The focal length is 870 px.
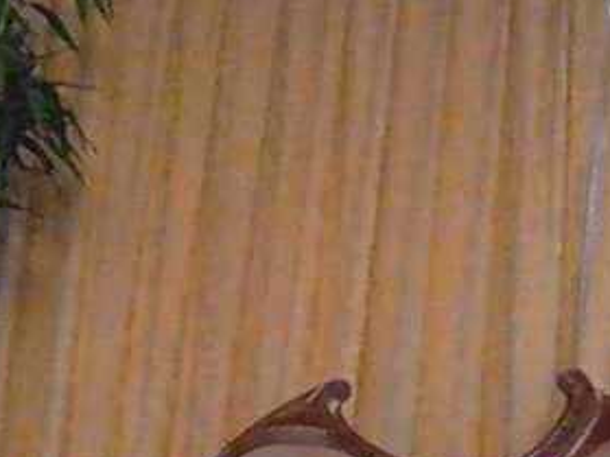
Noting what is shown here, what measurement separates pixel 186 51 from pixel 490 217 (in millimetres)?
1054

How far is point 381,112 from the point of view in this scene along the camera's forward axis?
2.63 metres

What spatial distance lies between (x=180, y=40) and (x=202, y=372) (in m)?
1.02

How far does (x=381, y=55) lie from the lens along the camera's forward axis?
2.66m

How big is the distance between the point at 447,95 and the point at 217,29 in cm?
73.0

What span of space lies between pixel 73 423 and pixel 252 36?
1297 millimetres

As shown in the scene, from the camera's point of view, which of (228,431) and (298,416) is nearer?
(298,416)

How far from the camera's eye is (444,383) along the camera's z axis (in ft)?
8.31

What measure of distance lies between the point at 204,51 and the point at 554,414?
4.943 ft

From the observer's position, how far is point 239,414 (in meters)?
2.53

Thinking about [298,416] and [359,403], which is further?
[359,403]

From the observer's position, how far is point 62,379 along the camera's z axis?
254.4cm

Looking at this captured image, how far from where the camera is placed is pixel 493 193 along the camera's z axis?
8.502ft

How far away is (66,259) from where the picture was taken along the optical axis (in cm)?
260.2

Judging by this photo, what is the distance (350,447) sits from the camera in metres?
1.98

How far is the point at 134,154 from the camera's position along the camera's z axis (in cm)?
264.2

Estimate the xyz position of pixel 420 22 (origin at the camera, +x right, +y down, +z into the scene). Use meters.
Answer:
(0.351, -0.621, 2.669)

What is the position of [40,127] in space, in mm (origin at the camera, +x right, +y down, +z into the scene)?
(-682, -257, 2224)

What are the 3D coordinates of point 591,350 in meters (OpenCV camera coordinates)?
(0.841, 0.362, 2.517)

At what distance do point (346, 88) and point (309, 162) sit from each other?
25.4 cm
